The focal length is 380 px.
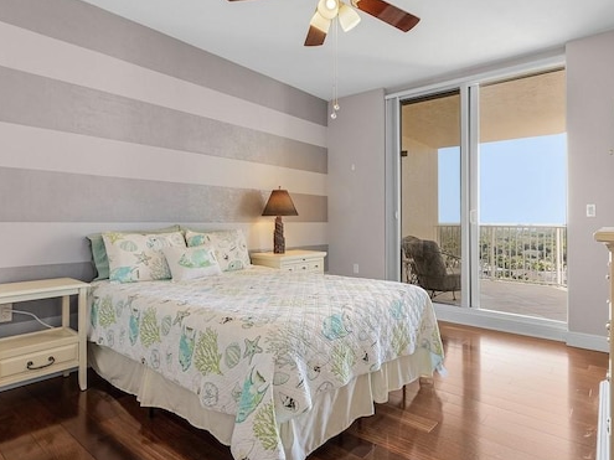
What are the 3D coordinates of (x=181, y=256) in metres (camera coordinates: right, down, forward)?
(-0.91, 0.19, 2.87)

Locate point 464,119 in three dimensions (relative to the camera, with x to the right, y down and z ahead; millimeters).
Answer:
(1721, -1203, 3942)

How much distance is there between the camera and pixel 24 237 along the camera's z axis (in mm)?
2644

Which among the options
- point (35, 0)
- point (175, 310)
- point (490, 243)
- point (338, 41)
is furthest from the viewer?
point (490, 243)

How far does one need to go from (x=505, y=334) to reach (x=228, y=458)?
9.56 ft

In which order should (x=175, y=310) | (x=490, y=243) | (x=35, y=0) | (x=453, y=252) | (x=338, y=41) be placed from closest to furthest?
(x=175, y=310) < (x=35, y=0) < (x=338, y=41) < (x=453, y=252) < (x=490, y=243)

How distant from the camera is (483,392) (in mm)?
2361

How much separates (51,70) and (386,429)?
3157mm

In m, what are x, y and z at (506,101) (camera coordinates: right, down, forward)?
(2.26, -1.46, 4.04)

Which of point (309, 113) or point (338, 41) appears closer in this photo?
point (338, 41)

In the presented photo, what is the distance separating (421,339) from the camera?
2.41 m

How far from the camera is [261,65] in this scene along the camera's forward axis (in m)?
3.91

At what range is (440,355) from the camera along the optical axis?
8.05ft

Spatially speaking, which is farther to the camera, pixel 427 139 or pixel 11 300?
pixel 427 139

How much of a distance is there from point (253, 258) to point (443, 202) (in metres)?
2.22

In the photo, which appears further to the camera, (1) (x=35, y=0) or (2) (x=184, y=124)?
(2) (x=184, y=124)

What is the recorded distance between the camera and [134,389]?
2.38 m

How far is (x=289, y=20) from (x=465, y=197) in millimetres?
2477

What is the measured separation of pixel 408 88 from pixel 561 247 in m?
2.85

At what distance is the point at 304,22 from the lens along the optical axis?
3.03 meters

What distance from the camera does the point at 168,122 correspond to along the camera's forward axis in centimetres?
337

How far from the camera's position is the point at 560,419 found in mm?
2003

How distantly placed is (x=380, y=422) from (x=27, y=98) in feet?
9.87
